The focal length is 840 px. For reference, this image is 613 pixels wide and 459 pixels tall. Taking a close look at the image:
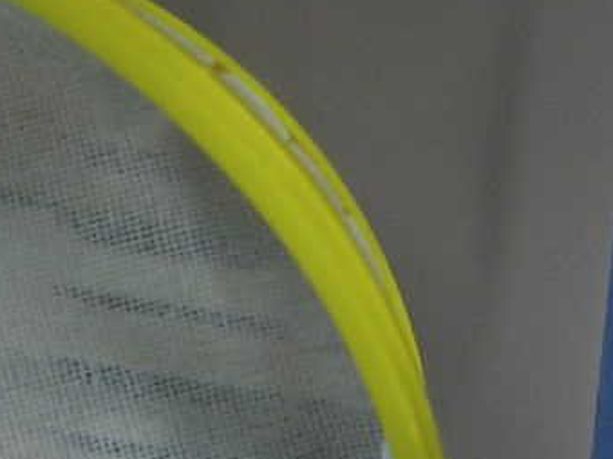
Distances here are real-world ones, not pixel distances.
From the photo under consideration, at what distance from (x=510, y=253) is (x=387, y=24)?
71 millimetres

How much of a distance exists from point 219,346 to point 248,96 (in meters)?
0.053

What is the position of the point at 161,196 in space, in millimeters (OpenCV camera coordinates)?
(-27, -6, 157)

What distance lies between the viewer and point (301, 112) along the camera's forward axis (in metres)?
0.227

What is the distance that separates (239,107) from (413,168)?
112 mm

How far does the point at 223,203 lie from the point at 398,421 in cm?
5.3

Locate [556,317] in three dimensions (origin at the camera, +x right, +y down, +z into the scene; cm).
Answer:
(6.9, 2.4, 22.9)

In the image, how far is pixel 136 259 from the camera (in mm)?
161

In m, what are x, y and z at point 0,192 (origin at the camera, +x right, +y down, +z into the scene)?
(-0.057, -0.007, 0.162)

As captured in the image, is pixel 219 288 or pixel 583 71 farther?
pixel 583 71

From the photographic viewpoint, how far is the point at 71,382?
0.546ft

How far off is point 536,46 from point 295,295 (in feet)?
0.361

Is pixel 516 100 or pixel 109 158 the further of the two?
pixel 516 100

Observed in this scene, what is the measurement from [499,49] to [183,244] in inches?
4.34

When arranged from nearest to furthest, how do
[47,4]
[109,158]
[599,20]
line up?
[47,4], [109,158], [599,20]

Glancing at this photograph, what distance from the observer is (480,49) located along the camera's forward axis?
0.221 m

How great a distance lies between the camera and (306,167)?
0.130 metres

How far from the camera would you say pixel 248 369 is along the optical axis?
16.1 centimetres

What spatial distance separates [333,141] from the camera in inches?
8.95

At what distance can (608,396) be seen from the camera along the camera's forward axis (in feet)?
0.755

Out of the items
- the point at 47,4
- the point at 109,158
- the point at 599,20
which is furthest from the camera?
the point at 599,20

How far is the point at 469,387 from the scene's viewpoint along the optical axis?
0.233m

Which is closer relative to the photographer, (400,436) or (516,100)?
(400,436)
